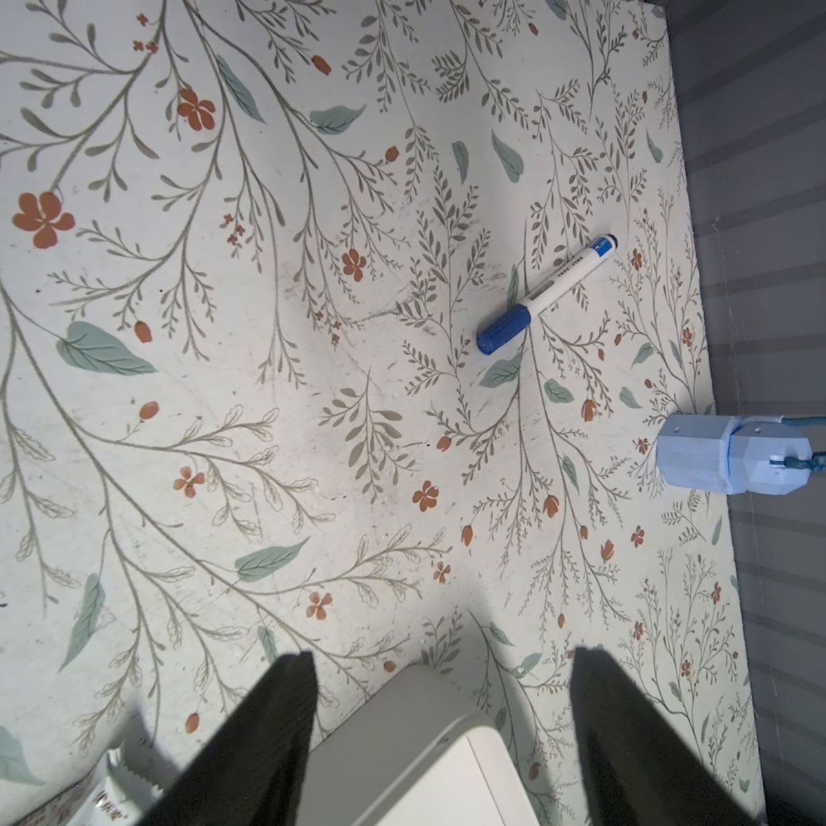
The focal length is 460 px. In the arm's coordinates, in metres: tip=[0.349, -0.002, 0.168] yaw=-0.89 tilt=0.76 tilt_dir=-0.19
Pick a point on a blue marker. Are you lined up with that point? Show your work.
Blue marker: at (577, 268)
Where the gripper would land if lowered straight down: (249, 526)
Offset right in the picture: about 0.209 m
Offset up in the picture: about 0.141 m
Picture right, in the arm's axes = (cos(yaw), sin(yaw)) = (cos(-0.89), sin(-0.89)) = (0.629, -0.777)
Picture up, in the arm's axes = (-sin(yaw), cos(yaw)) = (0.777, 0.629)
Move = offset right * picture right + offset up * picture up = 0.209 * (0.629, -0.777) + 0.141 * (0.777, 0.629) = (0.241, -0.074) m
Target = tip + move = (0.349, -0.002) + (0.241, -0.074) = (0.590, -0.076) m
Distance to move = sqrt(0.241^2 + (-0.074)^2) = 0.252 m
Lined up (within 0.02 m)? 0.252 >= 0.02, so no
